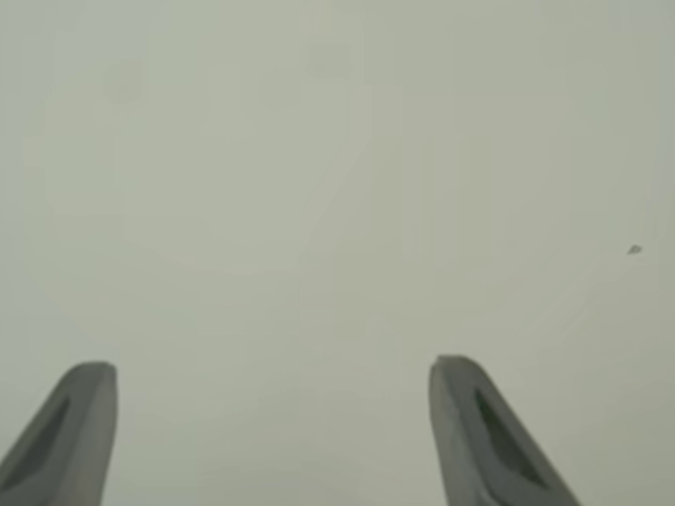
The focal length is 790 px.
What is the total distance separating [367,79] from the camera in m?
0.41

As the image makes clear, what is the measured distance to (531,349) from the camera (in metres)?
0.43

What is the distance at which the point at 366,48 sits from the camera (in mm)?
405

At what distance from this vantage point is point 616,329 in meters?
0.43

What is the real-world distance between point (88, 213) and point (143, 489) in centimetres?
17.3

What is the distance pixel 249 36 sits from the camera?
0.41 metres

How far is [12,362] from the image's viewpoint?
45.5cm

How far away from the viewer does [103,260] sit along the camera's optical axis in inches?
17.18

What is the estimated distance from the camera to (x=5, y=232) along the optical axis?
436mm

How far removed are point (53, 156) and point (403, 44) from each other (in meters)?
0.19

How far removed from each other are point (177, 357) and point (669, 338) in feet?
0.90

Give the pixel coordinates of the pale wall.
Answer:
(300, 48)

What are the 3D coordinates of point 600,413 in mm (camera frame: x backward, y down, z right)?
(-439, 91, 148)

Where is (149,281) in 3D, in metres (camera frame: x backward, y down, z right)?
(-0.437, 0.015, -0.106)
